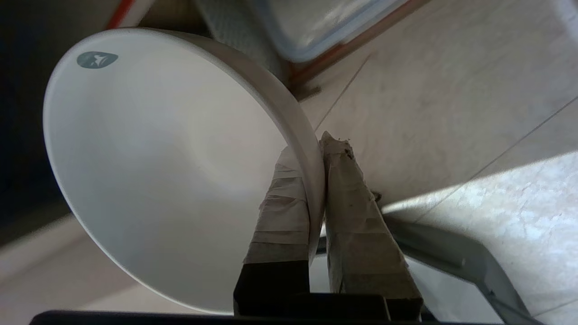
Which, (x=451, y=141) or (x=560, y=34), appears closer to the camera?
(x=560, y=34)

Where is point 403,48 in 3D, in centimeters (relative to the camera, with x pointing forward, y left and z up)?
(58.3, -22.5, 23.2)

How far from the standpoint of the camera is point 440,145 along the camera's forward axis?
619mm

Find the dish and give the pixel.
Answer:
(158, 162)

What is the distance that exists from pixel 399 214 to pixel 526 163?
27.6 centimetres

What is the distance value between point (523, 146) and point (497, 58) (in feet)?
0.577

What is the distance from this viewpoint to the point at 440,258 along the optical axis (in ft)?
1.578

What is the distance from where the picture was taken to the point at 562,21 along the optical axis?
0.467 meters

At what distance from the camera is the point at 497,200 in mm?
602

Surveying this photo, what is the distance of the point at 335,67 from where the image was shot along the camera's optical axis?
566 millimetres

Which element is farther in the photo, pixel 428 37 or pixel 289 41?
pixel 428 37

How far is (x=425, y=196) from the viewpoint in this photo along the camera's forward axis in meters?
0.670

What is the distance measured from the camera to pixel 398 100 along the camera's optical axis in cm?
62.5

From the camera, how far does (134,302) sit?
3.200 ft

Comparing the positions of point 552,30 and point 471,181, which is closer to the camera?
point 552,30

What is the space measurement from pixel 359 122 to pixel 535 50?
0.336 meters

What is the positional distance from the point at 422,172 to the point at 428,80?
0.201 meters

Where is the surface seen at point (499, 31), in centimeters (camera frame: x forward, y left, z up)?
(50.6, -36.6, 23.2)
